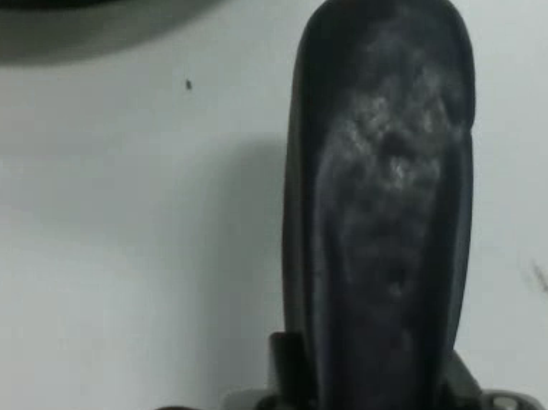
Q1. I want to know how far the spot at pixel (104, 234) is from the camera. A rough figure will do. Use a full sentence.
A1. By my estimate, the spot at pixel (104, 234) is 28 cm from the camera.

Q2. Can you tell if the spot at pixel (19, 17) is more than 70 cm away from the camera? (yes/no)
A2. no

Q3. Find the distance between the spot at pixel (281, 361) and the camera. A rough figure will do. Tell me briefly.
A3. The spot at pixel (281, 361) sits 15 cm from the camera.

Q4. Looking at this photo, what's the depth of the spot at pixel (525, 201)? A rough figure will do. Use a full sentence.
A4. Looking through the camera, the spot at pixel (525, 201) is about 29 cm away.

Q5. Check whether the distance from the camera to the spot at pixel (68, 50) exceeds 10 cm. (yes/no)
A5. yes

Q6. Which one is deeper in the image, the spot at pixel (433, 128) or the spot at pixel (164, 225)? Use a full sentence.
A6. In terms of distance to the camera, between the spot at pixel (164, 225) and the spot at pixel (433, 128) the larger belongs to the spot at pixel (164, 225).

